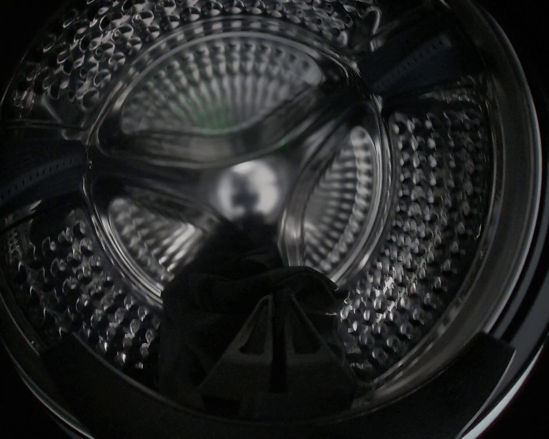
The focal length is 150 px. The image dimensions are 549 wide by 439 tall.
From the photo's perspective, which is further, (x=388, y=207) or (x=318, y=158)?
(x=388, y=207)

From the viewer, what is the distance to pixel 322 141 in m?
0.17

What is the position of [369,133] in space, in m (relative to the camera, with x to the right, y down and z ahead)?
(0.163, -0.145, 0.203)

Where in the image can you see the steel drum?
[435, 189]

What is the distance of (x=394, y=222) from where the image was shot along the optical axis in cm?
22.5

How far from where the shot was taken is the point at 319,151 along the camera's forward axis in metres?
0.17

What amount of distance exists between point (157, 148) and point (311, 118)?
184 mm

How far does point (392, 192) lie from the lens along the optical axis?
0.745ft

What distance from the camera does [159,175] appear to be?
13.7 centimetres

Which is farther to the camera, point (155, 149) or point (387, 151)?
point (387, 151)

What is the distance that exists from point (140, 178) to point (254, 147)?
0.14 metres

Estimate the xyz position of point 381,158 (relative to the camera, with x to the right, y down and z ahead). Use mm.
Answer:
(196, -109, 220)

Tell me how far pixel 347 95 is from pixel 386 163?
0.447 feet

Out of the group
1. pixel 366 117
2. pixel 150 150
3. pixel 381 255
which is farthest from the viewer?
pixel 381 255

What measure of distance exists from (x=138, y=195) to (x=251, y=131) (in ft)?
0.51

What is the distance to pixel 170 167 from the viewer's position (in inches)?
5.37

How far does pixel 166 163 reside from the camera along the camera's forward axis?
135mm

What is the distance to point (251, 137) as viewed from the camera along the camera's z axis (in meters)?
0.15

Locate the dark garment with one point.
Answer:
(230, 285)
